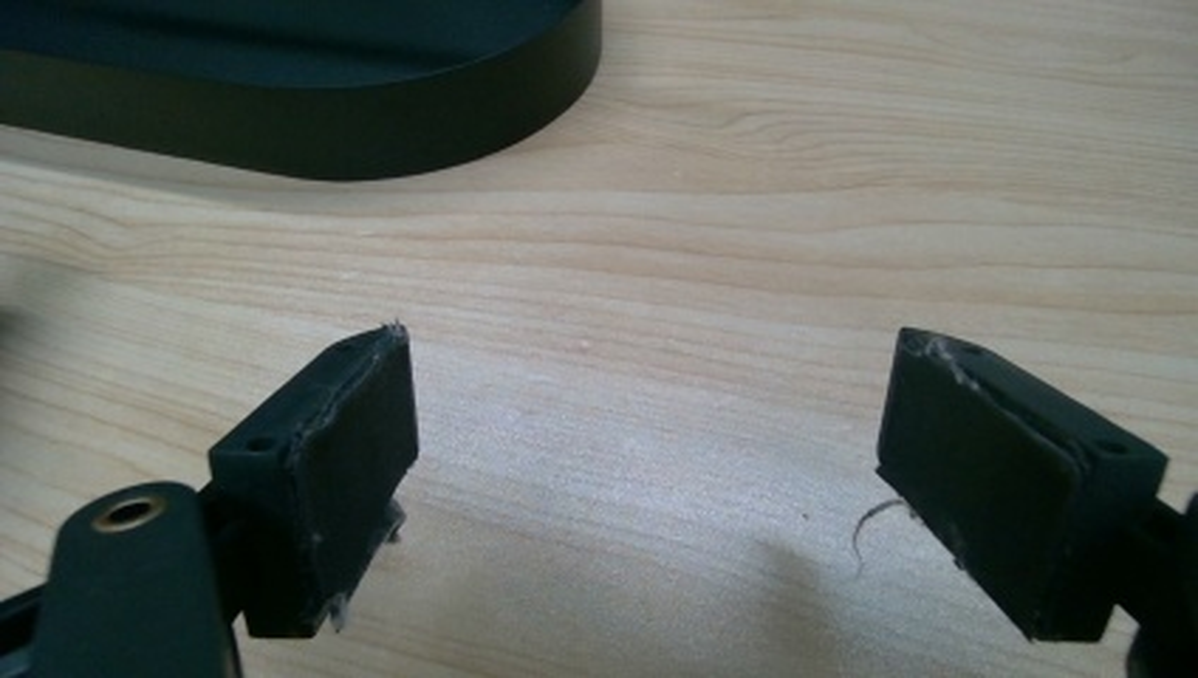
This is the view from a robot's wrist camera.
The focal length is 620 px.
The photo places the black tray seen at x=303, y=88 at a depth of 15.5 cm.
